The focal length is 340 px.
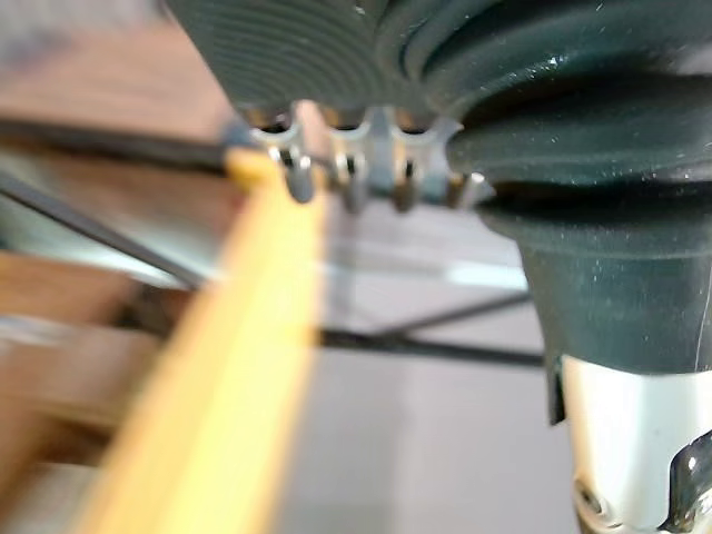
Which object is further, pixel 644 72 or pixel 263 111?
pixel 263 111

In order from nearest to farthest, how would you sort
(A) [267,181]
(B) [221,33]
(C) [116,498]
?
(B) [221,33], (C) [116,498], (A) [267,181]

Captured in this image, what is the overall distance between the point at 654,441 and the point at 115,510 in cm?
22.7

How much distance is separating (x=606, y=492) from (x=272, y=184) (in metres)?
0.366

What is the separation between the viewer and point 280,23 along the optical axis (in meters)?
0.066

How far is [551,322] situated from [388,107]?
0.070 m

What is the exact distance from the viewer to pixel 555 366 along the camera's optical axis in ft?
0.282

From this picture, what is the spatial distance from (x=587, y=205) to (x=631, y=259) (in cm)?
1.3

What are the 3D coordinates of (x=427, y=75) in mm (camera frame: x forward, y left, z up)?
(66, -12, 40)

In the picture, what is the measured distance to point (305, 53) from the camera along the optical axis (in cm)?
7.2

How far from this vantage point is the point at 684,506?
7.9cm

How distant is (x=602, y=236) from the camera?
0.057 metres

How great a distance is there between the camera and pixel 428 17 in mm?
55

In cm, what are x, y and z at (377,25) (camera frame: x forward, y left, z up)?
(6.2, -0.2, 4.7)

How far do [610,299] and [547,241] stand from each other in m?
0.018

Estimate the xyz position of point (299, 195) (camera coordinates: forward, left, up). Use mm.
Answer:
(149, 30, 37)

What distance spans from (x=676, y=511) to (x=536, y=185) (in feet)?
0.284

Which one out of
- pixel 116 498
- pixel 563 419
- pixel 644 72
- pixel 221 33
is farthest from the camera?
pixel 116 498

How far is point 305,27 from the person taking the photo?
6.6 centimetres

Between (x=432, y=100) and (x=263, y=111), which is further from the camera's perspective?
(x=263, y=111)

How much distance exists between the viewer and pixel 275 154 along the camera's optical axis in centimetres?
13.1

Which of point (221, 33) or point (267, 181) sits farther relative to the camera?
point (267, 181)

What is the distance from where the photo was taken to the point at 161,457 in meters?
0.185
